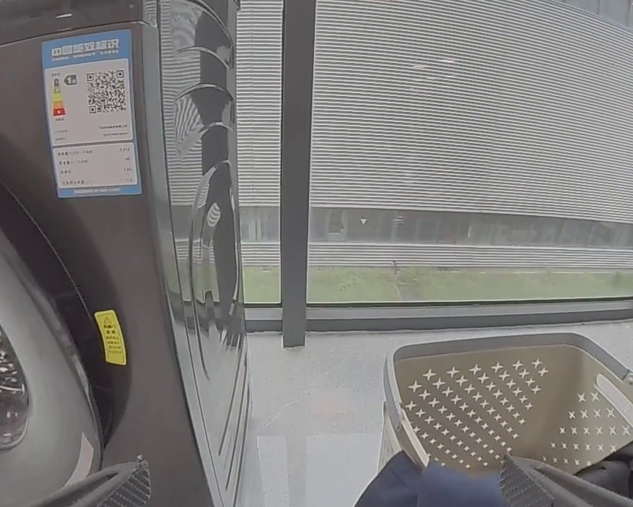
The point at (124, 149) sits 23.2 cm from the camera.
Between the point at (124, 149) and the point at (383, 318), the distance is 101.3 cm.
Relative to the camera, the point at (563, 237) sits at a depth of 118.6 cm.
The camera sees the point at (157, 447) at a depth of 34.3 cm.
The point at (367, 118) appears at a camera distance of 100.0 cm.
